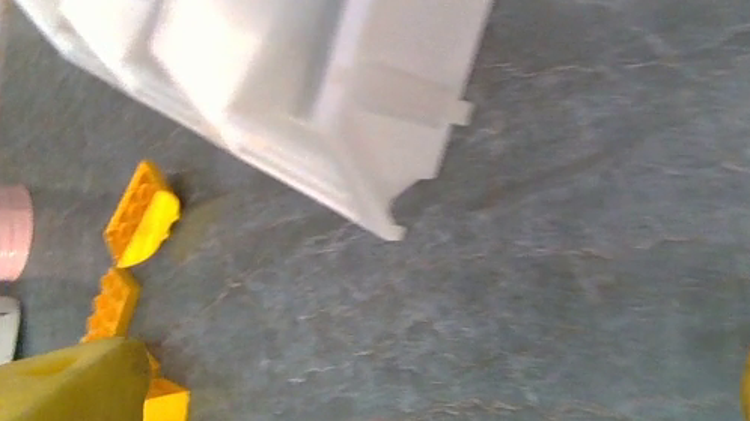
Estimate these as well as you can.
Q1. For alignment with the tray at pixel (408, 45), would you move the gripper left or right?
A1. Left.

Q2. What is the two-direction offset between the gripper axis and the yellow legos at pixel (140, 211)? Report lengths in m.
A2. Left 0.19 m, down 0.12 m.

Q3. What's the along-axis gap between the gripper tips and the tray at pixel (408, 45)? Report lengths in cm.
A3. Roughly 14 cm.

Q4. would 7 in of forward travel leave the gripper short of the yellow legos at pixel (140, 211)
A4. Yes.

